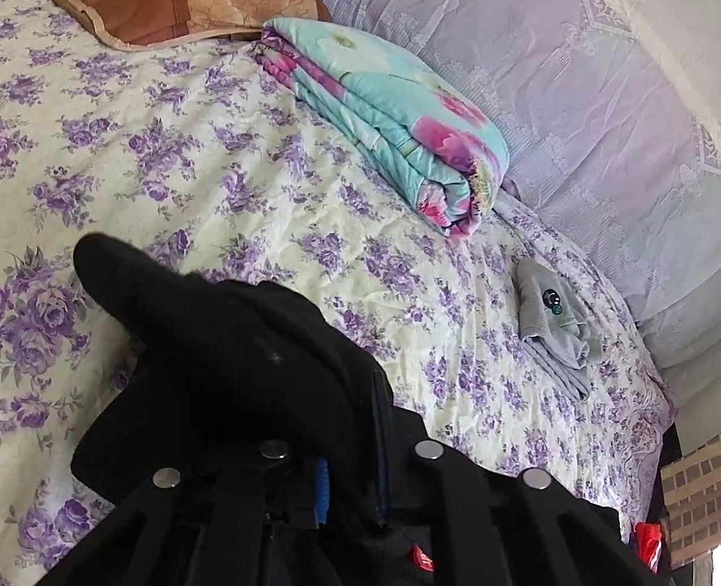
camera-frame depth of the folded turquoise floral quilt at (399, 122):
43.4 centimetres
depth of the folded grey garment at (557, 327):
55.5 centimetres
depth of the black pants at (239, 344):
8.3 centimetres
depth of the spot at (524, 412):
41.0 centimetres
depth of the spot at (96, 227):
16.6 centimetres
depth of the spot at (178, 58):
30.5 centimetres
